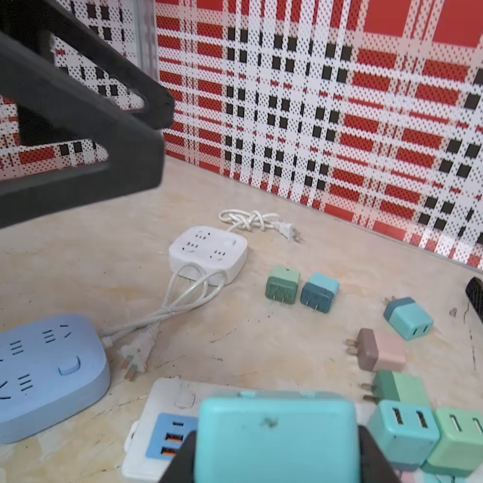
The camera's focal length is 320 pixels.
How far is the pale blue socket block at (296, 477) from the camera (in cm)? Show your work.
True size: about 3.8 cm
Edge pixels: (194, 477), (359, 477)
Size in pixels = 359 - 194 = 165 px
Distance from the camera = focal length * true size / size in pixels = 320 * 3.8 / 165 = 7.4 cm
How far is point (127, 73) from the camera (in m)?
0.154
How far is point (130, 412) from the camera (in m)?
0.289
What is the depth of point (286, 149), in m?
0.731
